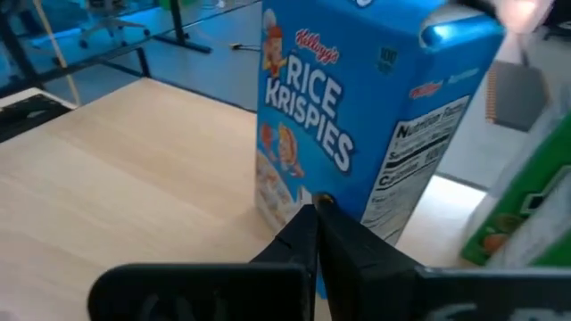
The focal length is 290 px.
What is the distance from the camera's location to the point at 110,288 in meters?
0.036

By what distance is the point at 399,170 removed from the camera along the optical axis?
91 millimetres

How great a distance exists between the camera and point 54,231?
160 millimetres

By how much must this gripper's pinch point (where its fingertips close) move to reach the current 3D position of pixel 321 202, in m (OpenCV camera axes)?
(0.000, -0.004, -0.009)

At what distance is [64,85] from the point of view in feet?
7.439

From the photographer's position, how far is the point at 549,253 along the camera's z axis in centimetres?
10.5

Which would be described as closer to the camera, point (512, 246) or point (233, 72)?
point (512, 246)

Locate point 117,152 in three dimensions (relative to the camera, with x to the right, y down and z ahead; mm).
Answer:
(-128, -5, 212)

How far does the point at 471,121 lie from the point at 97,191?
255.5 cm

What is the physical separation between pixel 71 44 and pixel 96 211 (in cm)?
324.6

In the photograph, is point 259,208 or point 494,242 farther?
point 259,208

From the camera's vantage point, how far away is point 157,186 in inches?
7.46

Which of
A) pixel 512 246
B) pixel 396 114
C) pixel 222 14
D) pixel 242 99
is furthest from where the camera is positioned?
pixel 222 14

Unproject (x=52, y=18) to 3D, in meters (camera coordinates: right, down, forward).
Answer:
(-2.070, -1.224, 2.479)

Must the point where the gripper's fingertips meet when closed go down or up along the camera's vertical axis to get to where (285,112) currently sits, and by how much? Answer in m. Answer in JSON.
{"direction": "up", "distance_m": 0.037}

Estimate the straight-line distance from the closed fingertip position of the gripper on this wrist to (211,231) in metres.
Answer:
0.084

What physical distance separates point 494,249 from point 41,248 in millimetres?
235

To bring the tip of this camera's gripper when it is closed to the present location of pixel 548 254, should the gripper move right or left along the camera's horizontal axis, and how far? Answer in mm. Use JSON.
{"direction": "right", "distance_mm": 84}

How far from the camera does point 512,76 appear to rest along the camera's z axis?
115.17 inches

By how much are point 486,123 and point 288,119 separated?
8.517 ft

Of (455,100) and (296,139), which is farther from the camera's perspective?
(296,139)

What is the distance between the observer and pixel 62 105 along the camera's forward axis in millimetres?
484

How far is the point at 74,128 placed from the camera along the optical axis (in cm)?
23.0

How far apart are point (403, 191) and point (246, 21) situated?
4.065 metres

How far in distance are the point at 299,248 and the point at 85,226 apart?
156 millimetres

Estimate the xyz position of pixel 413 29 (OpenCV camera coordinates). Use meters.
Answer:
(0.028, -0.030, 0.066)

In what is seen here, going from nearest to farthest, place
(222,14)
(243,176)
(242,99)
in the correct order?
(243,176) < (242,99) < (222,14)
